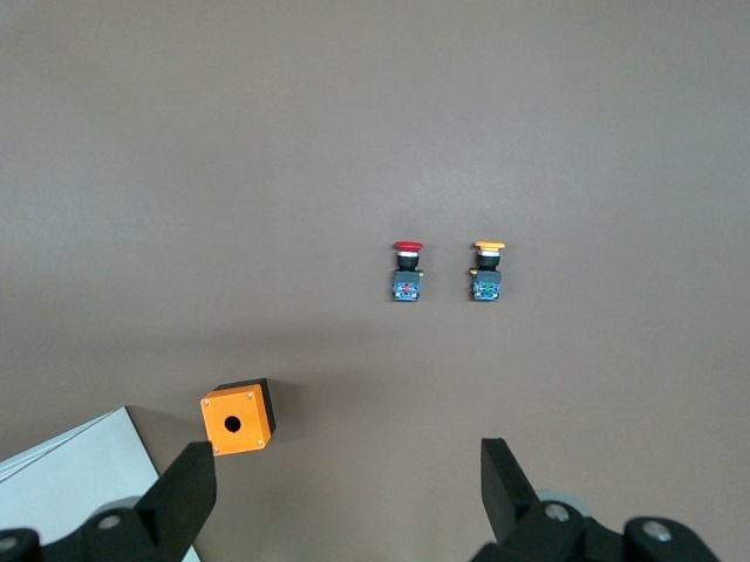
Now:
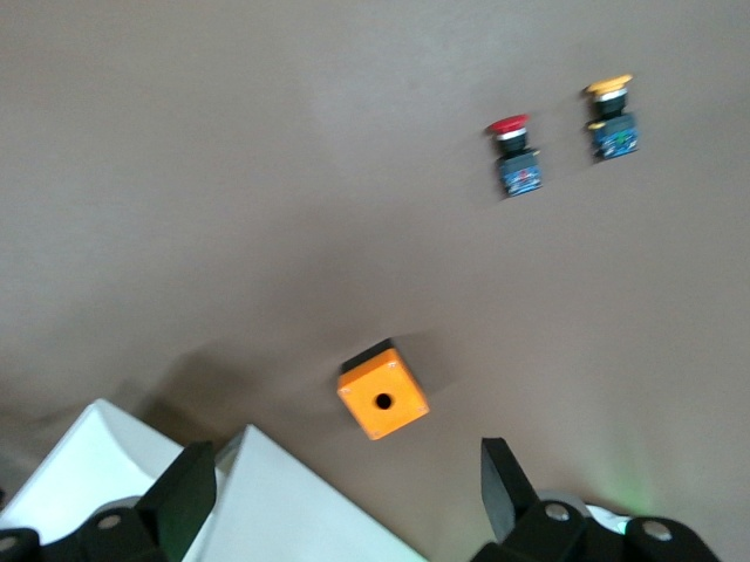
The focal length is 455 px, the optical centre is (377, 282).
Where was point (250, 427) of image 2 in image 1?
[121, 408]
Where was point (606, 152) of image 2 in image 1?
[475, 294]
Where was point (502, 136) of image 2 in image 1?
[400, 253]
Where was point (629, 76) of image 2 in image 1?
[503, 245]
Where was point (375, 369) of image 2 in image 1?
[236, 394]
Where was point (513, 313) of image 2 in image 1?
[372, 397]
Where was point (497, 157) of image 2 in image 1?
[395, 268]
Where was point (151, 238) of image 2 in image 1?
[117, 227]
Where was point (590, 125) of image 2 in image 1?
[470, 270]
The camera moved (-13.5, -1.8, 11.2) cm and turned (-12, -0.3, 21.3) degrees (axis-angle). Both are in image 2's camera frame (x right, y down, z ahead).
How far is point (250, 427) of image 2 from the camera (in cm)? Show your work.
Same point in image 1: (121, 408)
Lens distortion: small
With the camera's turn undone = (121, 408) rotated by (12, 0.3, -21.3) degrees = (180, 390)
Disparity in x = 180 - 250 = -70 px
Pixels from centre = 180 - 377 = -197 px
Depth = (focal length * move right - pixels from centre * move ahead) / disparity = (455 * (-13.5) - (-197) * 11.2) / (-70) = (-6142.5 - (-2206.4)) / (-70) = -3936.1 / (-70) = 56.2 cm
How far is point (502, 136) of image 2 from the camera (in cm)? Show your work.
Same point in image 1: (400, 253)
Lens distortion: small
With the camera's turn undone = (400, 253) rotated by (12, 0.3, -21.3) degrees = (373, 150)
Disparity in x = 373 - 502 = -129 px
Pixels from centre = 373 - 377 = -4 px
Depth = (focal length * move right - pixels from centre * move ahead) / disparity = (455 * (-13.5) - (-4) * 11.2) / (-129) = (-6142.5 - (-44.8)) / (-129) = -6097.7 / (-129) = 47.3 cm
